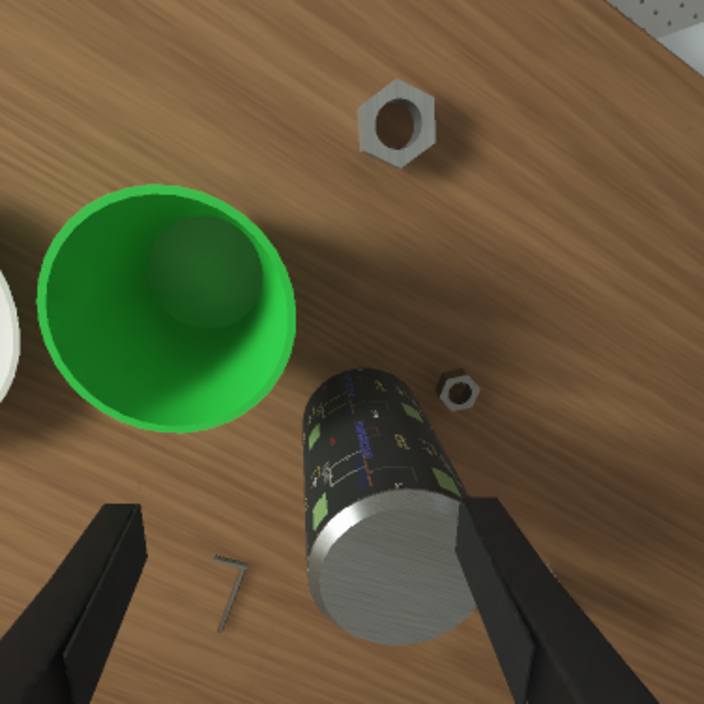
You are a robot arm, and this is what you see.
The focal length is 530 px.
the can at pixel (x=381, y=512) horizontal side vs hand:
right
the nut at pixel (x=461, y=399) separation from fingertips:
18.4 centimeters
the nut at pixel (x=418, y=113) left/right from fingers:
right: 5.2 centimeters
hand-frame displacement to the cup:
left: 6.9 centimeters; up: 1.3 centimeters; forward: 15.7 centimeters
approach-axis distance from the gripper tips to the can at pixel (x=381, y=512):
4.0 centimeters
